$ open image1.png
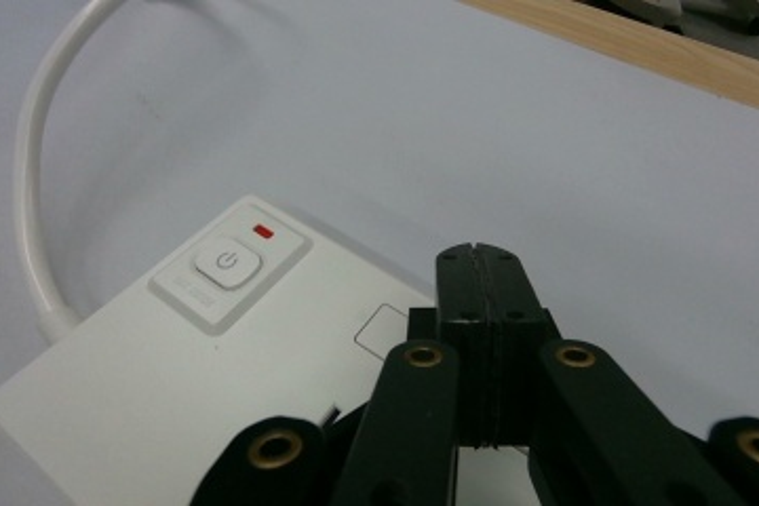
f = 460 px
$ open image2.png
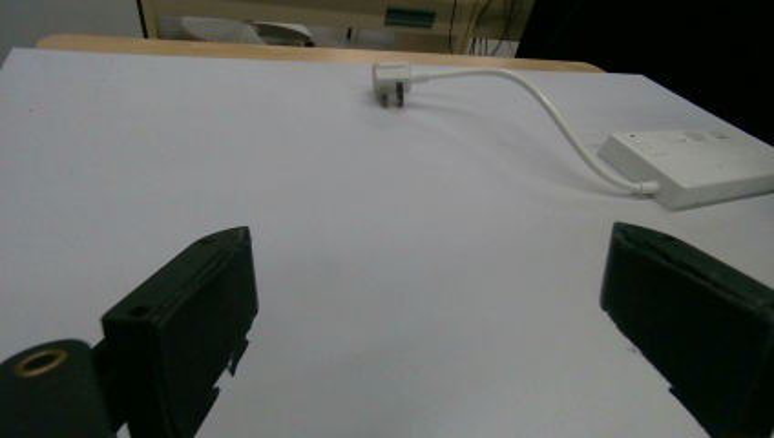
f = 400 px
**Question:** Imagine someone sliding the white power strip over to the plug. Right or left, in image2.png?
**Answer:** left

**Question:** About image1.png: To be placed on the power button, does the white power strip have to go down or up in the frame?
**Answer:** up

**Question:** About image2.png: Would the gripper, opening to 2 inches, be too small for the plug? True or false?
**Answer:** false

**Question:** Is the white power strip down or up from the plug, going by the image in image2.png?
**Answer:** down

